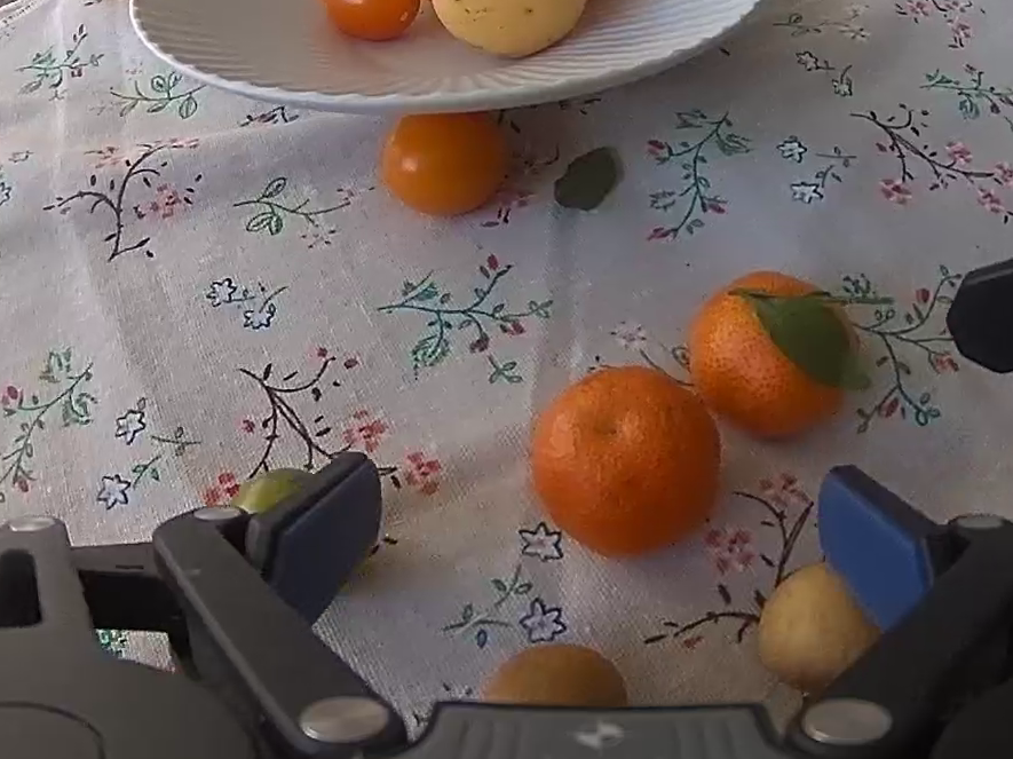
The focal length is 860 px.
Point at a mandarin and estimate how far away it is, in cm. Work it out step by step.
Location: (626, 445)
Edges: (545, 507), (709, 415)
Apparent span = sqrt((709 - 545)^2 + (507 - 415)^2) = 188 px
Real span ≈ 3.6 cm
Distance = focal length * real span / apparent span = 860 * 3.6 / 188 = 16.5 cm
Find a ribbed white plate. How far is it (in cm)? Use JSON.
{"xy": [226, 1], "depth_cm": 25.9}
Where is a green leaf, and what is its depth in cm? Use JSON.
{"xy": [582, 188], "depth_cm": 24.7}
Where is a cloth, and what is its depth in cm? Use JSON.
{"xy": [16, 270], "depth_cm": 21.3}
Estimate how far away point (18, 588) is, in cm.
7.3
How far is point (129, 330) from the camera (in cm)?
20.3
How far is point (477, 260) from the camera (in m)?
0.228
